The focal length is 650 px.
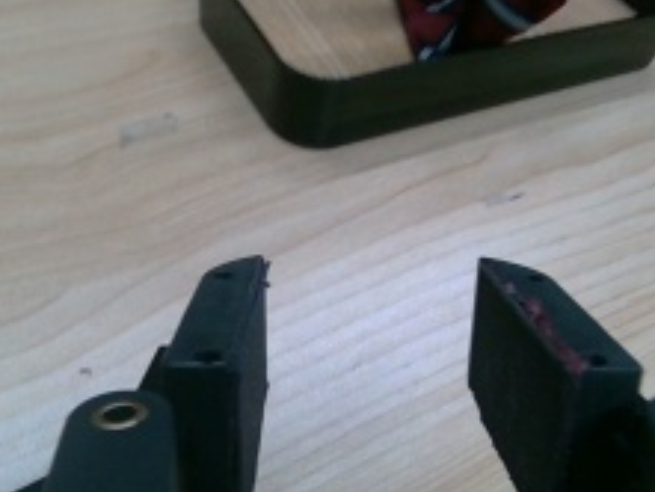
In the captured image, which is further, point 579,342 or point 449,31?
point 449,31

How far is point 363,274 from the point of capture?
198 mm

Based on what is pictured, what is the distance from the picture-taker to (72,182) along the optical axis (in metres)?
0.201

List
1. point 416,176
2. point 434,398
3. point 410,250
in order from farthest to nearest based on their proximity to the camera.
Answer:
point 416,176, point 410,250, point 434,398

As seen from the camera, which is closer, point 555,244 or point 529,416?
point 529,416

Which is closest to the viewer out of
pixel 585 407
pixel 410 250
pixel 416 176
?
pixel 585 407

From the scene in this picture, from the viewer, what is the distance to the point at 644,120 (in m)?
0.274

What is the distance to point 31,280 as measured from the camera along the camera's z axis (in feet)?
0.580

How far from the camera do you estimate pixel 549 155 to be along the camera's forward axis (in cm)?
24.9

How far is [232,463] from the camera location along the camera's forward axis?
0.246 ft

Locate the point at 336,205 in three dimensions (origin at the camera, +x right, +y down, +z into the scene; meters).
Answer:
(0.003, -0.013, 0.214)

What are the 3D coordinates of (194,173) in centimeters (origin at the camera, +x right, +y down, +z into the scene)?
(-4.4, -2.4, 21.2)

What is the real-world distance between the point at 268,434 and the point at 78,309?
0.063 m

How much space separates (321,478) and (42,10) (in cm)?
20.9

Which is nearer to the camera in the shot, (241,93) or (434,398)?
(434,398)

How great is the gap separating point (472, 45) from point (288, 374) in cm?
14.8

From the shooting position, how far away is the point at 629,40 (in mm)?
273

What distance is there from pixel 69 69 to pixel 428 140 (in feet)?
0.439

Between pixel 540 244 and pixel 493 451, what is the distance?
80 mm

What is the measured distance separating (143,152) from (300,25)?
0.290 ft

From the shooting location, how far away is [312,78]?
0.670 feet

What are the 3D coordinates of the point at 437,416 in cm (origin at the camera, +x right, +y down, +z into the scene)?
(2.9, 4.6, 17.2)

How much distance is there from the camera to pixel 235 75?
0.244 meters
